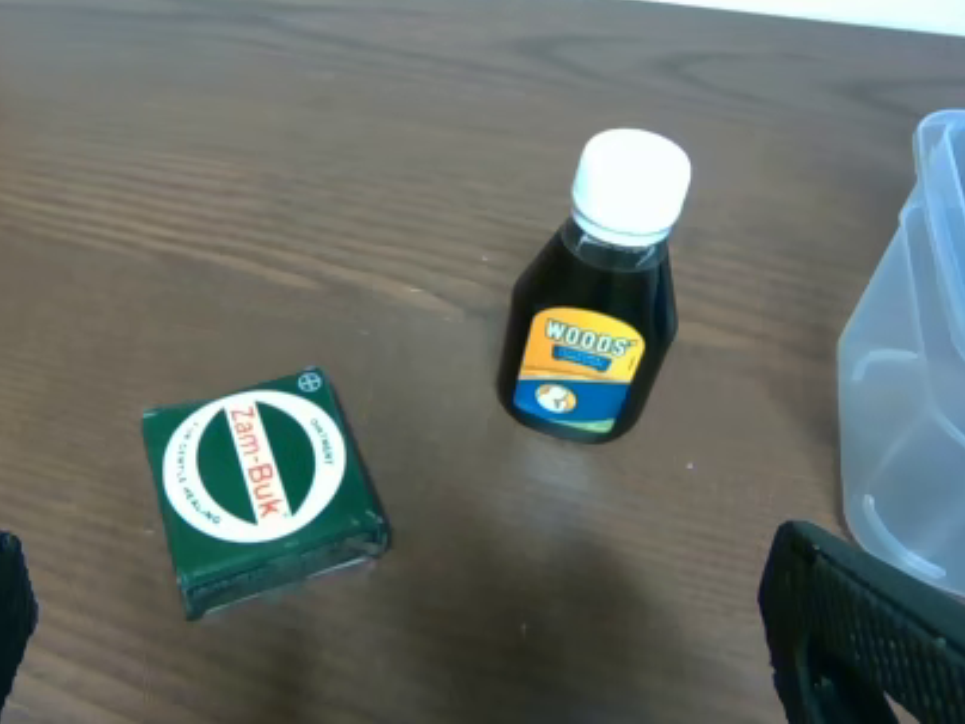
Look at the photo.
<question>Check: the dark bottle lies to the left of the end effector?</question>
<answer>nope</answer>
<question>What offset, measured in the gripper's frame, separates the fingertips from the white cap? Measure in cm.</question>
<answer>right by 7.2 cm, up by 1.0 cm, forward by 13.8 cm</answer>
<question>How far is the dark bottle in front of your fingers, counting only the gripper's forward direction? Measure in cm.</question>
<answer>about 14.1 cm</answer>
